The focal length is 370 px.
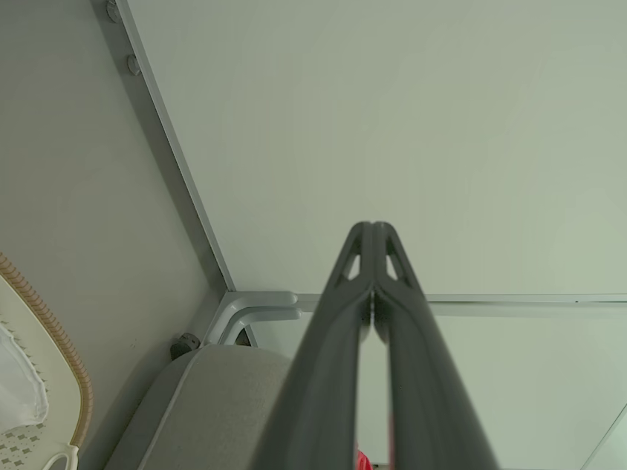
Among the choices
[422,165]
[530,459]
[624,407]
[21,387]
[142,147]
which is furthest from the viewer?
[530,459]

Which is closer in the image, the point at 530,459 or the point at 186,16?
the point at 186,16

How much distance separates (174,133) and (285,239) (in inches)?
12.08

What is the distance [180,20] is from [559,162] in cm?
69.2

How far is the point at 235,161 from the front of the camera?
725mm

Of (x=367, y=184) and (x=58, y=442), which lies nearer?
(x=58, y=442)

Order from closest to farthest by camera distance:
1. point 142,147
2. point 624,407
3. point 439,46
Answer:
point 439,46 < point 142,147 < point 624,407

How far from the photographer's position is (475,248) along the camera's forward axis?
0.752 metres

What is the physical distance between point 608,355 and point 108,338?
111.1 centimetres

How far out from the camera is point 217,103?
659 mm

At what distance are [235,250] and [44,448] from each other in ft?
1.598

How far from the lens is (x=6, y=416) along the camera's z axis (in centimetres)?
44.7

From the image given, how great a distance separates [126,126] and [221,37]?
25.6cm

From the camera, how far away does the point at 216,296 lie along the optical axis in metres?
1.026

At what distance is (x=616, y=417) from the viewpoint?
0.960 metres

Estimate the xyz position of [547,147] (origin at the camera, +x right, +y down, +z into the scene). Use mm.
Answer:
(411, -153, 582)

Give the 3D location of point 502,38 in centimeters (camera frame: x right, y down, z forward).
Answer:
(28.7, -30.1, 50.3)

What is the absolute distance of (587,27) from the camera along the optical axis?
0.462 metres

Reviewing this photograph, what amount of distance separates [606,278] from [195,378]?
0.881 metres

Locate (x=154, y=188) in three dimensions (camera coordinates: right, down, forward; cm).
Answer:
(-32.4, -9.7, 78.4)

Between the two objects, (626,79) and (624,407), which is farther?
(624,407)

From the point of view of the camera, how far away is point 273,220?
79.6 cm

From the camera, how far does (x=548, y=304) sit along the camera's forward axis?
791 millimetres
